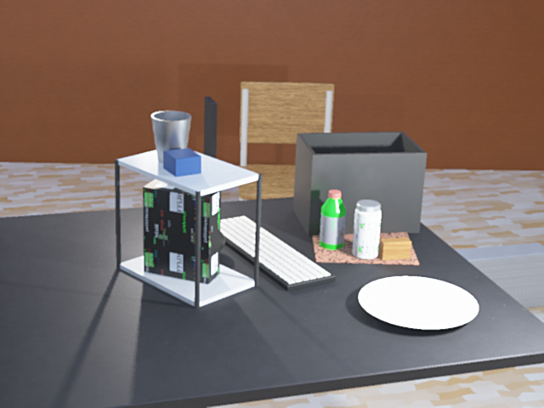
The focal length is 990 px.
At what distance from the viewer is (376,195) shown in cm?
255.3

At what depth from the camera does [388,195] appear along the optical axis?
2.559 meters

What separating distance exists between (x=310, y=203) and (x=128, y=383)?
2.794 ft

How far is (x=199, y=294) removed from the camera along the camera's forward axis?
2.130 m

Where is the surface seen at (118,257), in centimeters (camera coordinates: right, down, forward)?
(-35.9, 12.6, 231.2)

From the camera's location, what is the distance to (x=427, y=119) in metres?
6.019

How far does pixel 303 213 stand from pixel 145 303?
1.989ft

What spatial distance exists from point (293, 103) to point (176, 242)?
233.7 centimetres

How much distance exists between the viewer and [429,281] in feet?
7.451

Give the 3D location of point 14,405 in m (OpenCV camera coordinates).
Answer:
(-0.456, 0.357, 1.749)

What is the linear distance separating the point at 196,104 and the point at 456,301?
12.731 feet

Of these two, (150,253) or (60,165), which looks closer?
(150,253)

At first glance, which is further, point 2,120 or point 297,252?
point 2,120

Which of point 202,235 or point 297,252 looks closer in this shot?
point 202,235

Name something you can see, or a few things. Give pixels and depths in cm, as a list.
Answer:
- keyboard (273, 255): 238.8 cm
- cup (170, 131): 217.9 cm

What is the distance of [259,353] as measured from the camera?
1.963m

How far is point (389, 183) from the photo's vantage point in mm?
2548

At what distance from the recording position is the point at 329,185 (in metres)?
2.520
